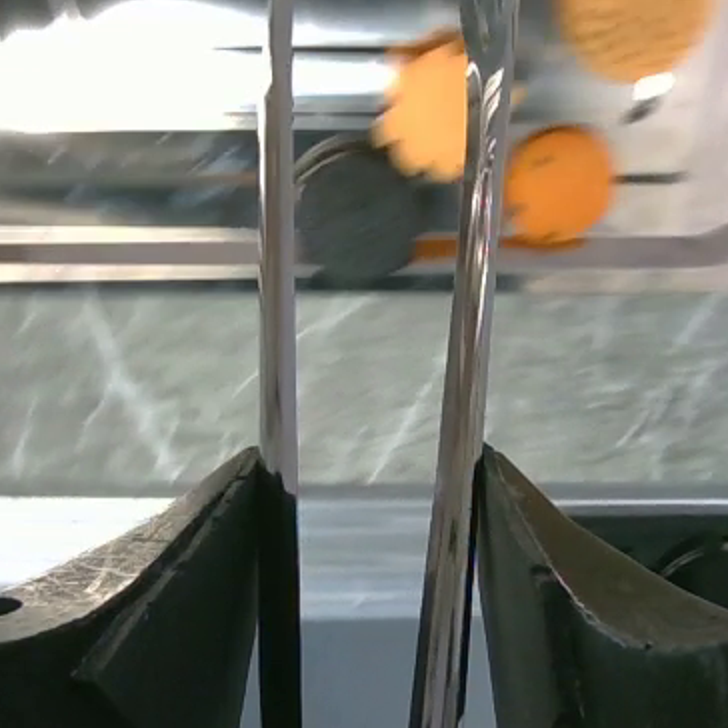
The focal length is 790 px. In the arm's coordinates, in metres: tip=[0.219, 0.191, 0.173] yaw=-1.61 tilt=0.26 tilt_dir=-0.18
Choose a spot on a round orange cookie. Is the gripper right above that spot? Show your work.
Round orange cookie: pixel (635, 5)
Spot straight below the gripper: (371, 177)
Offset right in the picture ≈ 0.083 m
Offset up in the picture ≈ 0.053 m
Picture right, in the arm's axes = (cos(yaw), sin(yaw)) = (cos(-1.61), sin(-1.61)) = (-0.039, -0.999)
Picture up, in the arm's axes = (-sin(yaw), cos(yaw)) = (0.999, -0.039)
Move = offset right · picture right + offset up · picture up = 0.083 · (-0.039, -0.999) + 0.053 · (0.999, -0.039) = (0.050, -0.085) m
Target = tip + move = (0.219, 0.191) + (0.050, -0.085) = (0.269, 0.106) m
Distance to move = √(0.050² + (-0.085)²) = 0.099 m
Lined up (within 0.02 m)? 0.099 ≥ 0.02, so no
